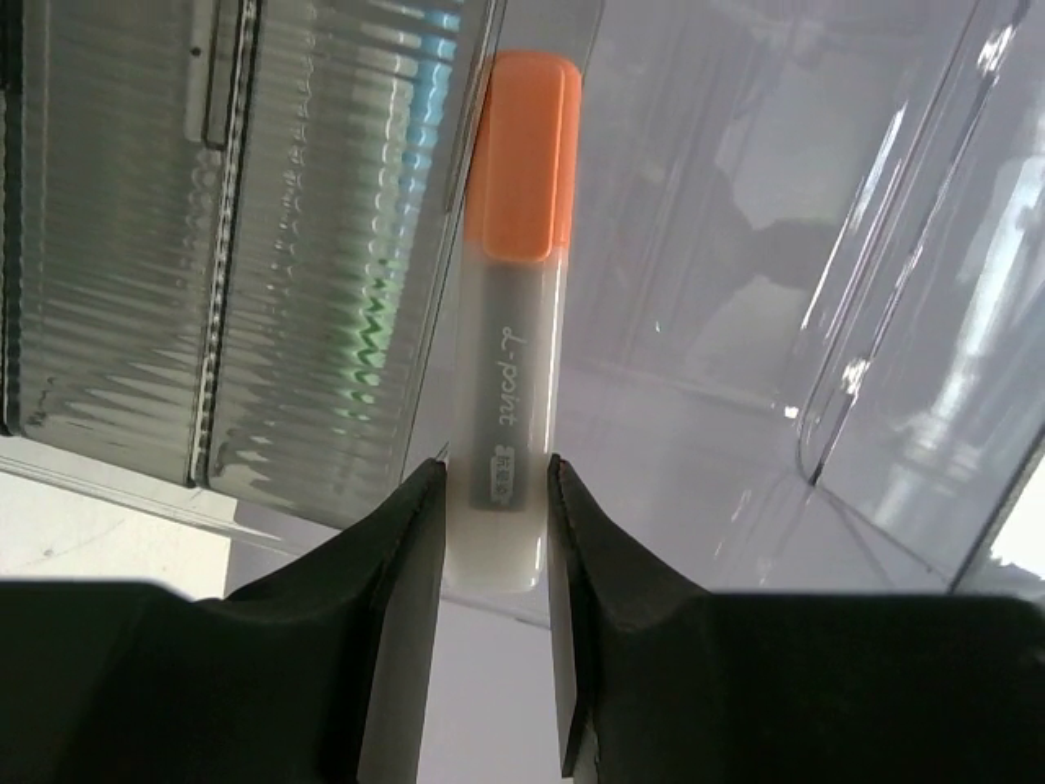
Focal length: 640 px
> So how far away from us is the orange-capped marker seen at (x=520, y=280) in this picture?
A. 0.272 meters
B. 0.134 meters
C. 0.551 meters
B
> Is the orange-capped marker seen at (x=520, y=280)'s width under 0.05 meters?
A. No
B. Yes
B
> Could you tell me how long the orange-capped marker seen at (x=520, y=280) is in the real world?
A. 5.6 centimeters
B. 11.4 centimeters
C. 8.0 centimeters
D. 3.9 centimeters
B
